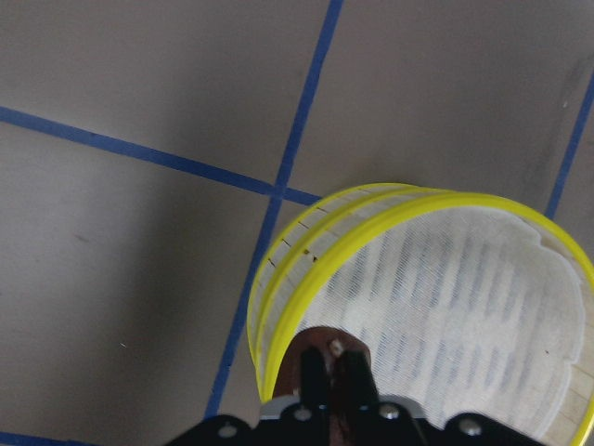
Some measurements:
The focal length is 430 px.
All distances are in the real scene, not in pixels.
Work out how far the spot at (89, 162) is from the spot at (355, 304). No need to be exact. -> Roughly 215 millimeters
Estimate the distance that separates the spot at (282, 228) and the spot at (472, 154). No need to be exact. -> Roughly 175 millimeters
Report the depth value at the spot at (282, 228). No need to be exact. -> Roughly 346 millimeters
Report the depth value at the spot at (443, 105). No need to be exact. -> Roughly 357 millimeters
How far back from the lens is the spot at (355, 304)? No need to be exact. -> Roughly 272 millimeters
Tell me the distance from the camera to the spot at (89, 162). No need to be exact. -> Roughly 313 millimeters
